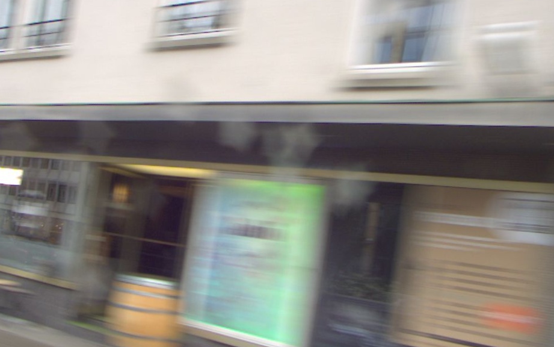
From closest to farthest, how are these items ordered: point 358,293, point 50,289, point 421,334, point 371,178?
point 421,334 < point 371,178 < point 358,293 < point 50,289

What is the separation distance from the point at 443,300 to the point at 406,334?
1.46ft

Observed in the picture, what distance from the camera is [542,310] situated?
499cm

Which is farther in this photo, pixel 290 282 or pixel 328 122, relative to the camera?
pixel 290 282

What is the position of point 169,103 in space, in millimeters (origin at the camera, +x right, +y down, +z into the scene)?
(-1362, -847, 7604)

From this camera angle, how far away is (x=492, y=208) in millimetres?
5364

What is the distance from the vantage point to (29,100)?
907 centimetres

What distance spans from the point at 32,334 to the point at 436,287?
5035 millimetres

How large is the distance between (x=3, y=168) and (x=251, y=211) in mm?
4803

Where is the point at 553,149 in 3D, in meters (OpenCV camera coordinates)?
(2.25, -0.17, 5.07)

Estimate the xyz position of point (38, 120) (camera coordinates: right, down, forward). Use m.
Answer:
(-3.06, -0.65, 7.54)

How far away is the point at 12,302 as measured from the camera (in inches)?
319

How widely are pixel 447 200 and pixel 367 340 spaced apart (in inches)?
61.6

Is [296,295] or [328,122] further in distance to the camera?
[296,295]

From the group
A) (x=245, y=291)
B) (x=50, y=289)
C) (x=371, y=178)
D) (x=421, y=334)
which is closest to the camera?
(x=421, y=334)

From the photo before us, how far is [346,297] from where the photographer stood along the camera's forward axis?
679 cm

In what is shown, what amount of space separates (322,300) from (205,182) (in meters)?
2.74

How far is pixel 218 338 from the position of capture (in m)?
6.46

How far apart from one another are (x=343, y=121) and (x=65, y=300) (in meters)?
4.77

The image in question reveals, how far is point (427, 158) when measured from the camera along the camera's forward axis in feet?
18.8

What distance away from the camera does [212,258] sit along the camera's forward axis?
263 inches

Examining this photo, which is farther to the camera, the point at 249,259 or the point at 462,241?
the point at 249,259

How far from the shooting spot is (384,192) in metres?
6.19
